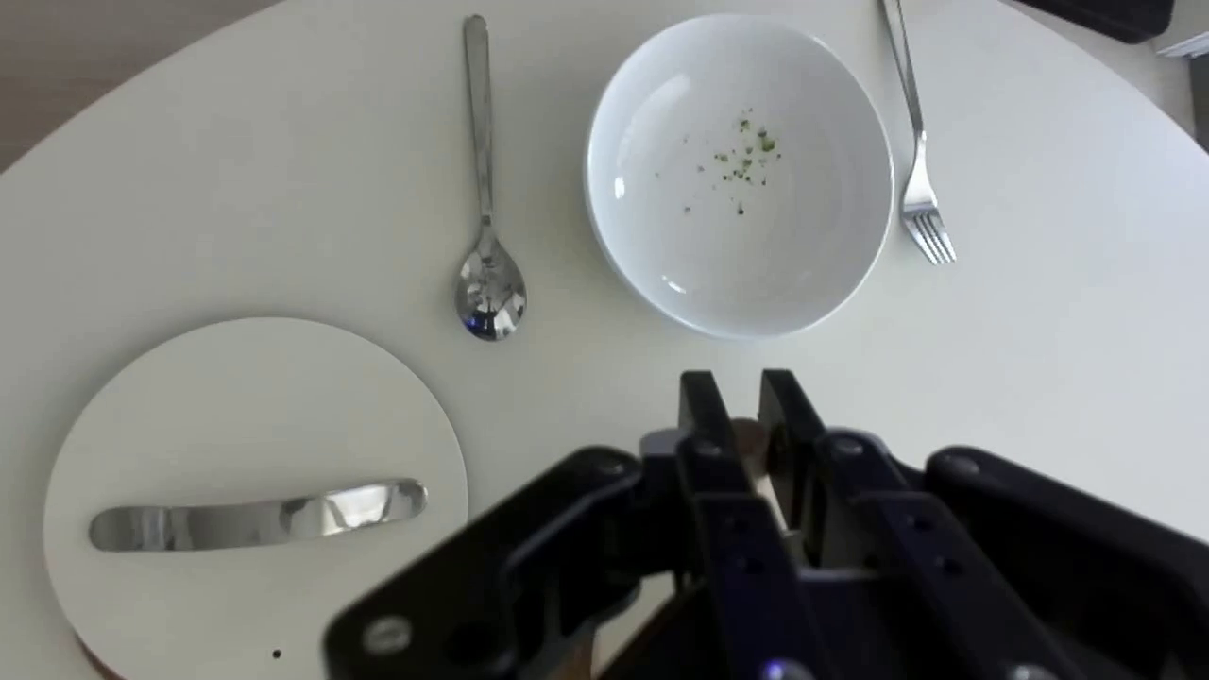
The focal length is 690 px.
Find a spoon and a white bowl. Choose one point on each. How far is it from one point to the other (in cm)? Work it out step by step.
Spoon: pixel (488, 291), depth ≈ 38.1 cm
White bowl: pixel (744, 251), depth ≈ 42.7 cm
Gap across the image ≈ 15.2 cm
Depth gap = 42.7 - 38.1 = 4.6 cm
Distance = sqrt(gap across the image^2 + depth gap^2) = sqrt(15.2^2 + 4.6^2) = 15.9 cm
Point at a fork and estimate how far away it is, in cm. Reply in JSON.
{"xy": [921, 211], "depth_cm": 45.8}
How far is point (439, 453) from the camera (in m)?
0.388
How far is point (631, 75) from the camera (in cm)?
36.7
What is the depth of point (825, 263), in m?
0.412
